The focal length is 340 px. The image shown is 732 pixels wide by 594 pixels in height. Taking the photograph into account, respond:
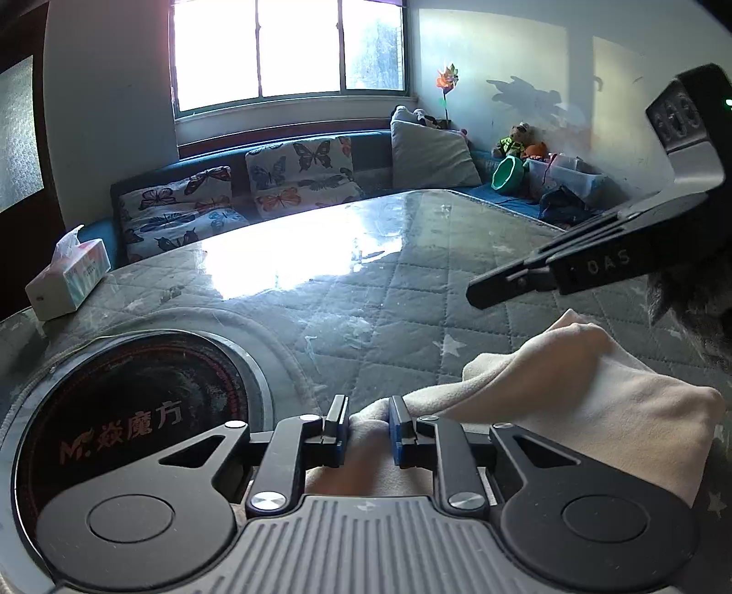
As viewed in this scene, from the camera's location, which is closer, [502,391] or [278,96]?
[502,391]

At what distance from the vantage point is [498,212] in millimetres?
530

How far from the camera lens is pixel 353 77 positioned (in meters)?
2.408

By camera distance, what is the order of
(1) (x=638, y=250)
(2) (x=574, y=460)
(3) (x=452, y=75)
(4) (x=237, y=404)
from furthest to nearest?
1. (3) (x=452, y=75)
2. (4) (x=237, y=404)
3. (1) (x=638, y=250)
4. (2) (x=574, y=460)

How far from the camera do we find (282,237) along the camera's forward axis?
0.448 meters

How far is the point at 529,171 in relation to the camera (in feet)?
5.637

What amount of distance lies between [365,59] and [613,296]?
3.084 meters

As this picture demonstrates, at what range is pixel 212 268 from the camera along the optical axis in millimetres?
378

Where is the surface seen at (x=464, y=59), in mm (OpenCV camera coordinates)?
(745, -2025, 1986)

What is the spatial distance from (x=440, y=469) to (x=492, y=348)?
185 mm

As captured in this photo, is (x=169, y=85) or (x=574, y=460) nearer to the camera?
(x=574, y=460)

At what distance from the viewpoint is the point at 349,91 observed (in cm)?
243.7

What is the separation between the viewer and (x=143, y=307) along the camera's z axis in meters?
0.313

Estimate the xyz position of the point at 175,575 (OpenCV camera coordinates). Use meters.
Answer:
(-0.030, 0.040, 0.035)

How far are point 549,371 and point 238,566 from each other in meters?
0.185

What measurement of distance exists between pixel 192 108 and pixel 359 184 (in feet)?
4.812

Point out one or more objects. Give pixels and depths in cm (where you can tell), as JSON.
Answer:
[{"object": "tissue box", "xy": [69, 283]}, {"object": "grey quilted table cover", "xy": [367, 320], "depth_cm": 27.8}, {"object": "round dark hob inset", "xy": [128, 420], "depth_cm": 19.0}, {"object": "cream garment", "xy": [594, 393], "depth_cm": 16.6}]

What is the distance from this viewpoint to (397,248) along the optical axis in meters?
0.401
